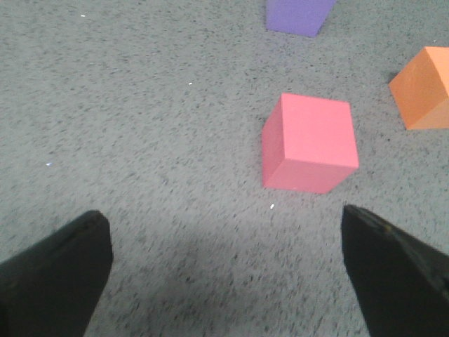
Query: Answer up or down. In the frame, which way is the orange cube seen at (x=419, y=88) from the purple cube seen at (x=295, y=17)?
Result: down
Query: Without touching the camera, which way should the orange cube seen at (x=419, y=88) be moved sideways so that it's centred horizontally in the frame?
Result: left
Query: To avoid the purple cube seen at (x=295, y=17), does the gripper go right or left?
Result: left
Query: Would advancing the gripper 420mm along its pointing direction carry the fingertips beyond the point level with the purple cube seen at (x=295, y=17)?
Result: yes
